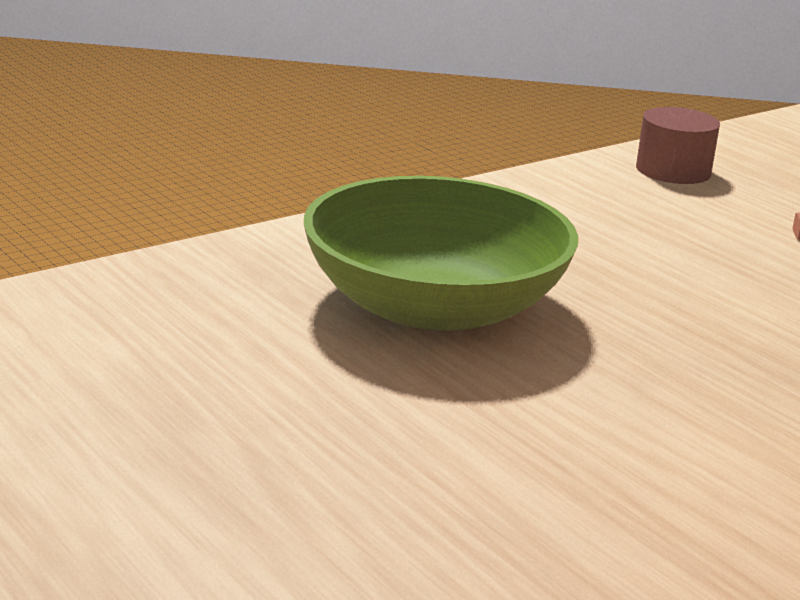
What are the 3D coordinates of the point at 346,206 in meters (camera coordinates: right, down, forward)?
(-0.019, -0.034, 0.505)

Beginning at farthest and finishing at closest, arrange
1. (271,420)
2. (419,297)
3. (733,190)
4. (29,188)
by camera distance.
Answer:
(29,188) > (733,190) > (419,297) > (271,420)

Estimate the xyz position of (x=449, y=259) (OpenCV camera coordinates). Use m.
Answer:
(0.018, -0.015, 0.514)

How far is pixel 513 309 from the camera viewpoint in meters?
0.456

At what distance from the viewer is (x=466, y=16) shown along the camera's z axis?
3.360 m

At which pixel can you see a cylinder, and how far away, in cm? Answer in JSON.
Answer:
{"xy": [677, 145], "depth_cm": 60.9}

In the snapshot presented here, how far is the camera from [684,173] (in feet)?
2.016

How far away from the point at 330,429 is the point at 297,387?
0.086 feet

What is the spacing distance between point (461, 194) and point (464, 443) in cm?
13.8

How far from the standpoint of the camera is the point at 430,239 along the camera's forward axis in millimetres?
518

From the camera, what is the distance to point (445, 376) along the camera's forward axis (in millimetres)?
444

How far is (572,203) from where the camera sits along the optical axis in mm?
587

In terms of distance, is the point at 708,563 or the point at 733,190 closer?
the point at 708,563

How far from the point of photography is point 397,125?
10.001 feet

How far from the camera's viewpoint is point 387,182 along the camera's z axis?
0.515 metres

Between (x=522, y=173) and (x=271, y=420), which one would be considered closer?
(x=271, y=420)

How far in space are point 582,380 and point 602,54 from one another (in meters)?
3.025

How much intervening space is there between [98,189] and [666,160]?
210.9 centimetres
